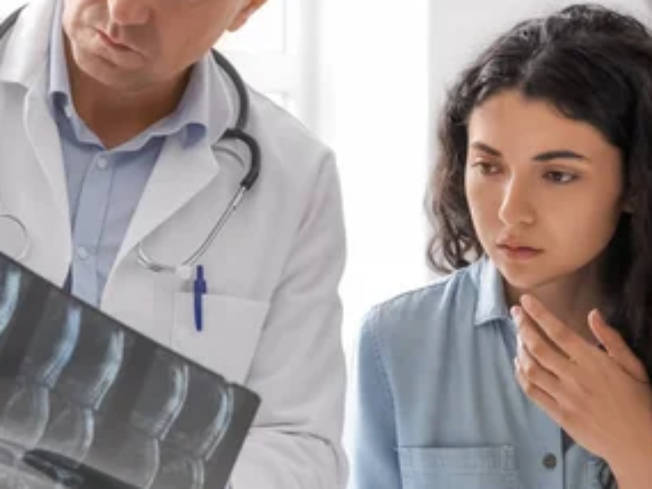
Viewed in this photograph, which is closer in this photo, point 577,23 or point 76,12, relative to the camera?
point 76,12

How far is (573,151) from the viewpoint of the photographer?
4.84 feet

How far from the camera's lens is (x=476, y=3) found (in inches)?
121

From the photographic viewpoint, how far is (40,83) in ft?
4.45

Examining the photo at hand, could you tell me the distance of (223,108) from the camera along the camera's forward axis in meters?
1.43

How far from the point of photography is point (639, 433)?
1.49 m

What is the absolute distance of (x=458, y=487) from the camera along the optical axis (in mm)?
1560

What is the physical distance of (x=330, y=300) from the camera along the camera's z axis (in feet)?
4.68

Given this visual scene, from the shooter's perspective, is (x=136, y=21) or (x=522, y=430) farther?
(x=522, y=430)

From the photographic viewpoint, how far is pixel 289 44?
323 centimetres

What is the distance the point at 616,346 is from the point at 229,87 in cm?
41

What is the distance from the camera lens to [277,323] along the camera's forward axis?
1.41 metres

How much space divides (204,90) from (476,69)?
0.28 metres

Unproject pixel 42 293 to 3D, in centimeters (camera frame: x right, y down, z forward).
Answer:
(-19, 3, 115)

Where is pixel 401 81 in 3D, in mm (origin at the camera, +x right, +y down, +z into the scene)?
(136, -294, 3065)

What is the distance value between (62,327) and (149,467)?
0.37ft

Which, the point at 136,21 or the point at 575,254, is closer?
the point at 136,21

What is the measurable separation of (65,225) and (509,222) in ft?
1.26

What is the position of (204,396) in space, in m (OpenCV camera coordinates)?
(-0.08, 0.10, 1.14)

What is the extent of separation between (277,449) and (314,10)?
1.99 m

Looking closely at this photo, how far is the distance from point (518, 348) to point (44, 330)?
557 mm
